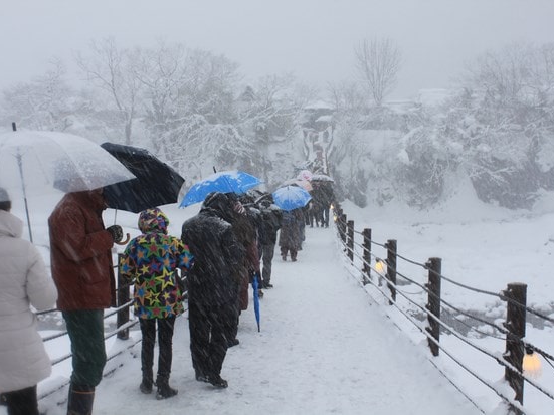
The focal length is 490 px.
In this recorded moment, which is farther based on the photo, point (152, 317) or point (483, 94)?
point (483, 94)

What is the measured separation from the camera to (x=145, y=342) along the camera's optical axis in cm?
469

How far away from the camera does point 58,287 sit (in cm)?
349

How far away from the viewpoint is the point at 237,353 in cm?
629

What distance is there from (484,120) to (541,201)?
29.3ft

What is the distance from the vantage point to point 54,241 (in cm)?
345

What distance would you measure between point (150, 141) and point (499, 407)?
4133 centimetres

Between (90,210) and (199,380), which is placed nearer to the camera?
(90,210)

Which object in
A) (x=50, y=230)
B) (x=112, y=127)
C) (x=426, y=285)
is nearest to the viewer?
(x=50, y=230)

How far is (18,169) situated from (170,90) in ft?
128

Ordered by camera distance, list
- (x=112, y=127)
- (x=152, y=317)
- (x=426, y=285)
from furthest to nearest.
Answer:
(x=112, y=127), (x=426, y=285), (x=152, y=317)

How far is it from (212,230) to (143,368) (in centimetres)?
150

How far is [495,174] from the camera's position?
42.4m

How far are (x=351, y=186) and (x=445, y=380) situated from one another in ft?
131

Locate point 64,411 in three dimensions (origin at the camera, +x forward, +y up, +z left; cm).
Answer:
(406, -171, 178)

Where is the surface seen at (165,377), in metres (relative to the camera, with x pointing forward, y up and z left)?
(4.63, -1.62, 1.06)

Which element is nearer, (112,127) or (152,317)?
(152,317)

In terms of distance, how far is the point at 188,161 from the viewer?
38.9m

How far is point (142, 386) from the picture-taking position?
4.75m

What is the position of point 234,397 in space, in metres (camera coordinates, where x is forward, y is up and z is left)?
(4.84, -1.89, 0.42)

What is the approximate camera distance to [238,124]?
41.0m

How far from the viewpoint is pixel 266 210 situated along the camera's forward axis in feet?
33.0

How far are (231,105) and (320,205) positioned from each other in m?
18.6
